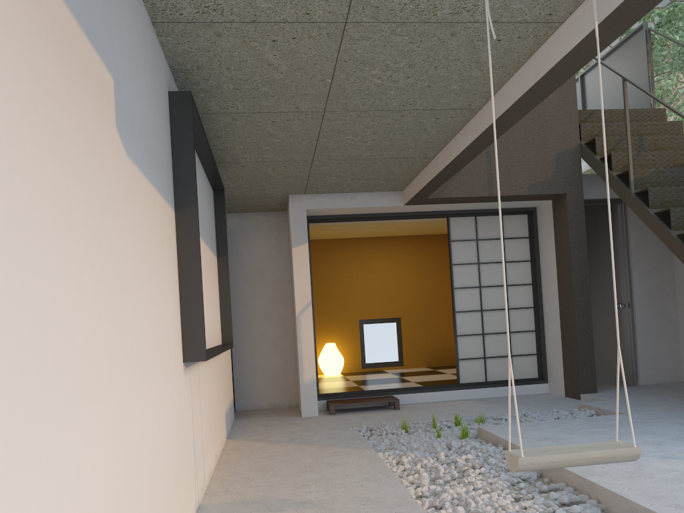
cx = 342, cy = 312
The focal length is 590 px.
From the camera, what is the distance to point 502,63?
10.0 feet

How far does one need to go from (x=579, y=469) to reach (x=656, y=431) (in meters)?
1.17

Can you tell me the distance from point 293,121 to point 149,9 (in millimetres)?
1464

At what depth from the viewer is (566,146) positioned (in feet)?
19.1

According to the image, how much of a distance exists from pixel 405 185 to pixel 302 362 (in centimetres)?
199

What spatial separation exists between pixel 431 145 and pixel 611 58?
421 centimetres

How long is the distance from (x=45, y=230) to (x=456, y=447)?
134 inches

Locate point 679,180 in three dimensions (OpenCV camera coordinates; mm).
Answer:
(2965, -1155, 5178)

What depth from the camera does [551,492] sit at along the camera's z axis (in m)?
2.91

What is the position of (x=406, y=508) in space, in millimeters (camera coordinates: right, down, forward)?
(305, 930, 2792)

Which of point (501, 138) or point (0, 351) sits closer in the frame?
point (0, 351)

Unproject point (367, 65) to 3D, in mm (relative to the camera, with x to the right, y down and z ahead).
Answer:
(126, -1245, 2970)

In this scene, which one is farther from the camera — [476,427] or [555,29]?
[476,427]

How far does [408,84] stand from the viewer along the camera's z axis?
10.7 ft

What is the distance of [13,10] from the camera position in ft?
3.43

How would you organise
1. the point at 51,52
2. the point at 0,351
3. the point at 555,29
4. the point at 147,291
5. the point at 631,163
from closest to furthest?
the point at 0,351
the point at 51,52
the point at 147,291
the point at 555,29
the point at 631,163

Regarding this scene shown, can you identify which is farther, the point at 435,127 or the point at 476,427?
the point at 476,427

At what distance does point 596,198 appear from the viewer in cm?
620

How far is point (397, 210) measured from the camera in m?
6.16

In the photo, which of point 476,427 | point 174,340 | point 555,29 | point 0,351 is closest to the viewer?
point 0,351

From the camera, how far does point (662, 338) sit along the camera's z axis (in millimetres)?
6230

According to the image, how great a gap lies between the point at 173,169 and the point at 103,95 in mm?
1160

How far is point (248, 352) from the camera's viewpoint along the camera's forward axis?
21.4ft
